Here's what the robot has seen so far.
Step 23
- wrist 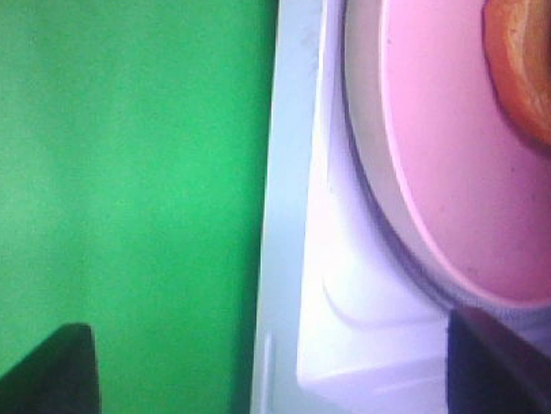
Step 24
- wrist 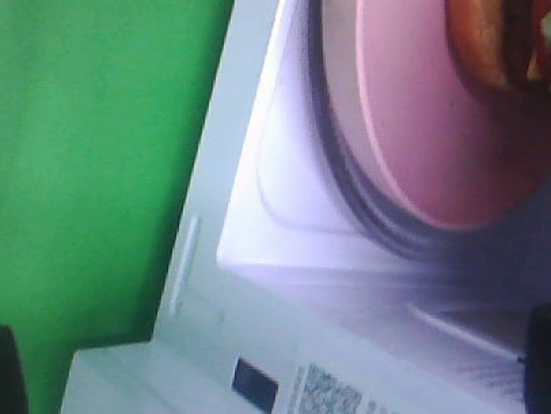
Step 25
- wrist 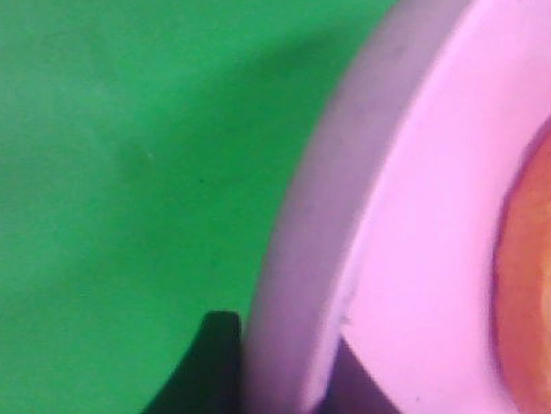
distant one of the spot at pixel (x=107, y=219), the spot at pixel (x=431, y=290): the spot at pixel (x=107, y=219)
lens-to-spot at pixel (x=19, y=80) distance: 20 centimeters
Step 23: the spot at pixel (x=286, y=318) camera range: 25 centimeters
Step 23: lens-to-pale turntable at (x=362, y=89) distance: 22 centimeters
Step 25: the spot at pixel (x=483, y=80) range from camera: 15 centimeters
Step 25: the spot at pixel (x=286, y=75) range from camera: 26 centimeters
